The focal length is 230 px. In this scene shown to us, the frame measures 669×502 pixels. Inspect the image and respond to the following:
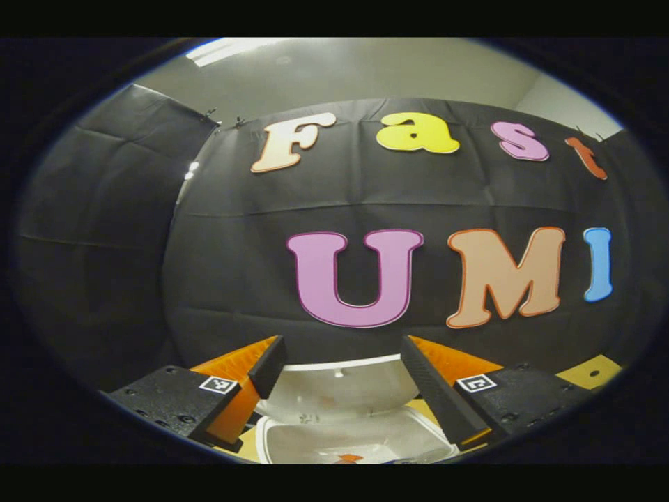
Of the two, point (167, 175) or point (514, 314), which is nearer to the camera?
point (514, 314)

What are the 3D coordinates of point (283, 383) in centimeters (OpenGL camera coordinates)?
(-4.0, -11.2, -13.4)

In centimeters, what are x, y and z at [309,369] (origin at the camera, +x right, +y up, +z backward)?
(-1.8, -9.1, -12.8)

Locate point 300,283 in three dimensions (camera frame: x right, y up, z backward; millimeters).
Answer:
(-84, -89, -521)

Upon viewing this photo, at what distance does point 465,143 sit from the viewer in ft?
1.510

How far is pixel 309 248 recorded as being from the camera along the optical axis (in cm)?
51.4

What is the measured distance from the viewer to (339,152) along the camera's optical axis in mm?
539

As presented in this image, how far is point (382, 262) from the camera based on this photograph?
46.5cm

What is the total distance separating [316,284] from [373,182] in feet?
1.012

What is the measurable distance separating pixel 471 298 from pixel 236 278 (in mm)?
592

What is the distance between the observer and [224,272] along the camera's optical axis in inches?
22.13

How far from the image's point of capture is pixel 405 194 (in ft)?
1.538

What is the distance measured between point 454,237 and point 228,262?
57.5 centimetres

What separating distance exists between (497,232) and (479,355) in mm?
349

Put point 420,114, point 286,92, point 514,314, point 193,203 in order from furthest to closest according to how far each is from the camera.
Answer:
point 286,92, point 193,203, point 420,114, point 514,314

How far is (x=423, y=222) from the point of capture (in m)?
0.446

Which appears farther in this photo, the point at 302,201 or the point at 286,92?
the point at 286,92

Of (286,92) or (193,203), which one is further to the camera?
(286,92)

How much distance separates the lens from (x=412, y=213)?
0.456m

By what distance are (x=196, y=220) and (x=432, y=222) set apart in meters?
0.670

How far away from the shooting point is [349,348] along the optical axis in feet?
1.603

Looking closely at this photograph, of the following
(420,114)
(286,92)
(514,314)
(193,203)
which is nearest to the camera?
(514,314)

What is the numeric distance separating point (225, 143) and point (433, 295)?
34.19 inches
